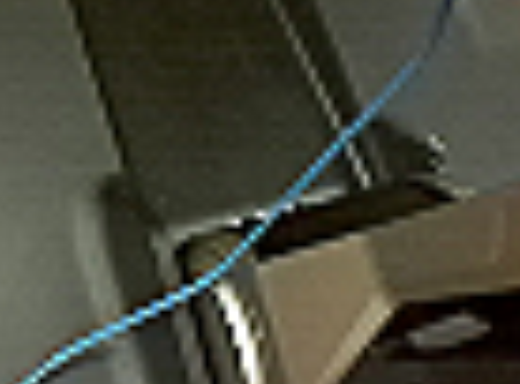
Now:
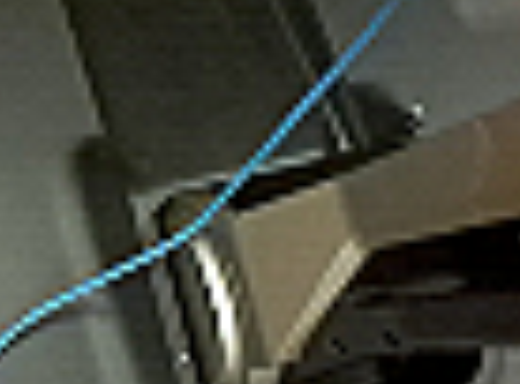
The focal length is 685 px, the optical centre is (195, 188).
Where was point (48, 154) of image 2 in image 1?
[70, 193]
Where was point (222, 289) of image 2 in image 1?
[244, 331]
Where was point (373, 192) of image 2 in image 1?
[401, 248]
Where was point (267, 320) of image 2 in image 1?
[291, 364]
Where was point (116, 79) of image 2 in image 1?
[135, 114]
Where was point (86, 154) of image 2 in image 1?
[108, 194]
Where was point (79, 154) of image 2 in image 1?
[100, 196]
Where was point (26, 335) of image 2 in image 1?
[48, 379]
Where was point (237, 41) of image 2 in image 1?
[255, 74]
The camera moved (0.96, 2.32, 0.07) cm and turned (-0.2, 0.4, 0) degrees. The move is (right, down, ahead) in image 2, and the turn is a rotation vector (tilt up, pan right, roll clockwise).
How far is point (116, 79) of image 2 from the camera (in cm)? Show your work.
In image 1: (135, 114)
Lens distortion: small
Corrected for the turn = (135, 114) rotated by (0.2, -0.4, 0) degrees = (130, 112)
Parallax in y = 112 - 79 = 33 px
Pixels from centre = 112 - 188 = -76 px
Depth = (focal length * move down - pixels from centre * move ahead) / parallax = (685 * 2.32 - (-76) * 0.07) / 33 = (1589.2 - (-5.32)) / 33 = 1594.52 / 33 = 48.3 cm
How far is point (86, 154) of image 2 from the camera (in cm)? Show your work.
In image 1: (108, 194)
Lens distortion: small
Corrected for the turn = (108, 194) rotated by (0.2, -0.4, 0) degrees = (103, 192)
Parallax in y = 192 - 154 = 38 px
Pixels from centre = 192 - 188 = 4 px
Depth = (focal length * move down - pixels from centre * move ahead) / parallax = (685 * 2.32 - 4 * 0.07) / 38 = (1589.2 - 0.28) / 38 = 1588.92 / 38 = 41.8 cm
